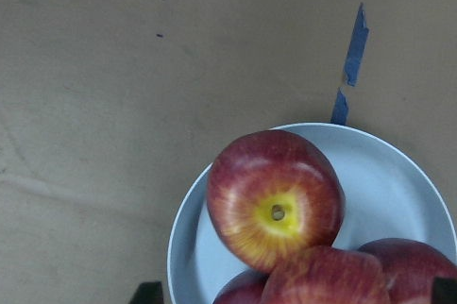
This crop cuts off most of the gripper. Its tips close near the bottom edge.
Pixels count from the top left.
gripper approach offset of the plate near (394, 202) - 130 mm
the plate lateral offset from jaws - right 74 mm
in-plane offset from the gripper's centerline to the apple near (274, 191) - left 6 mm, up 21 mm
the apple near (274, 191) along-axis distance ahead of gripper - 64 mm
